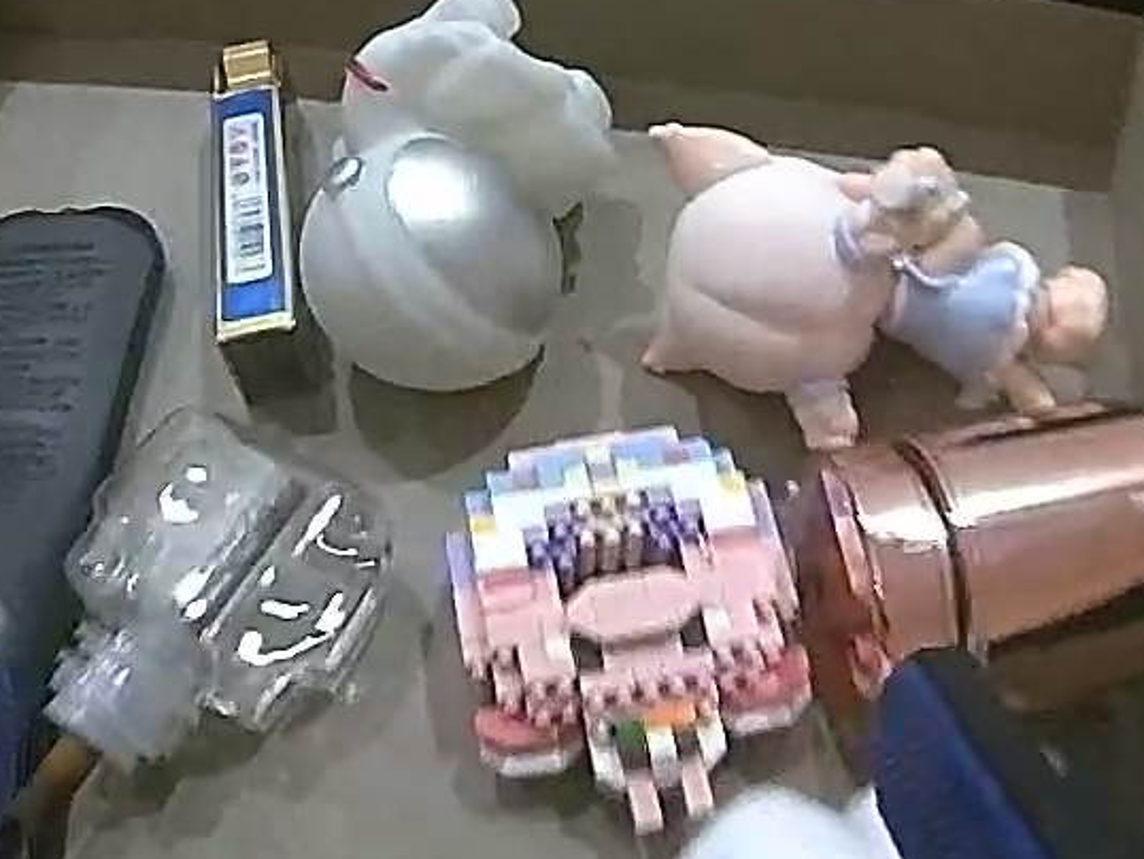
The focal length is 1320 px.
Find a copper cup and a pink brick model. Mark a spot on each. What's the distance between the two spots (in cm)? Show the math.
Copper cup: at (1047, 549), depth ~ 16.7 cm
Pink brick model: at (621, 577), depth ~ 18.9 cm
Gap across the image ~ 5.8 cm
Depth gap = 18.9 - 16.7 = 2.2 cm
Total distance = sqrt(gap across the image**2 + depth gap**2) = sqrt(5.8**2 + 2.2**2) = 6.2 cm
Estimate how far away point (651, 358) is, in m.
0.24
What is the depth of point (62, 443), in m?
0.23
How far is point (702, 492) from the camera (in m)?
0.20
